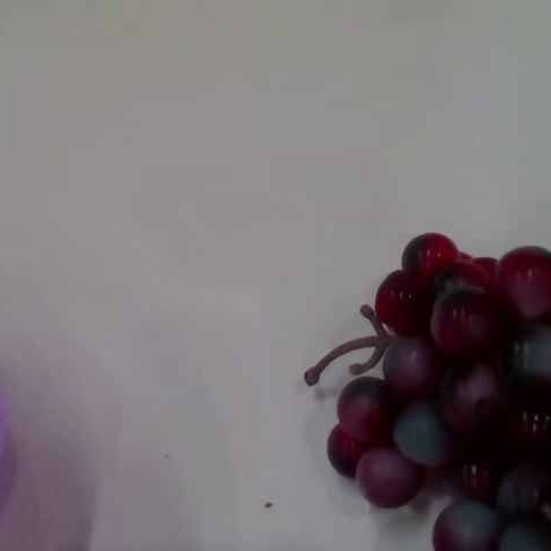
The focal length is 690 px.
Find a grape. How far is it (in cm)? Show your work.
Pixel: (387, 479)
Opposite edges: (360, 459), (413, 498)
Size in the image = sqrt((413 - 360)^2 + (498 - 459)^2) = 66 px
True size ≈ 1.8 cm
Distance = focal length * true size / size in the image = 690 * 1.8 / 66 = 18.8 cm
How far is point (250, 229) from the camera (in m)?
0.274
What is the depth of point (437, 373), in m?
0.189
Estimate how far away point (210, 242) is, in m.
0.273
